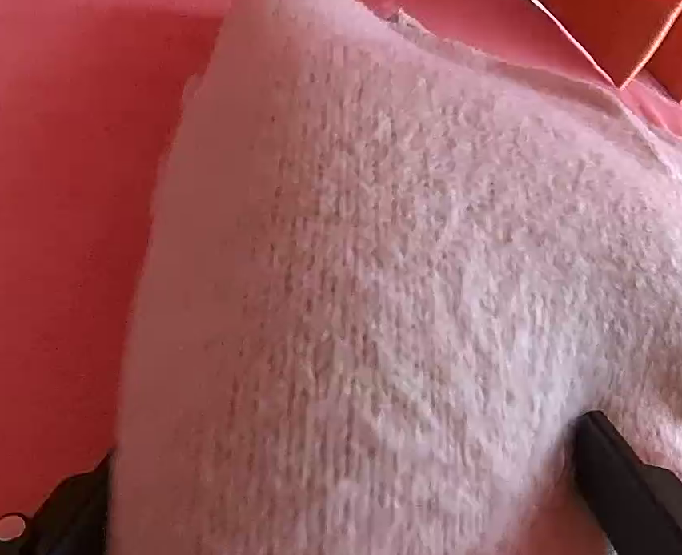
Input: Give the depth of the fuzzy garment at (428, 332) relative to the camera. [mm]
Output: 92 millimetres
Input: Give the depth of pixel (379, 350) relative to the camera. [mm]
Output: 87 millimetres
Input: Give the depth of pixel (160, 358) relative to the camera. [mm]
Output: 90 millimetres
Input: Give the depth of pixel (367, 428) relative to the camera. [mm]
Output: 80 millimetres
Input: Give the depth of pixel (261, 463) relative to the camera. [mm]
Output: 76 millimetres
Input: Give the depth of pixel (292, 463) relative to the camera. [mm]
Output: 76 millimetres
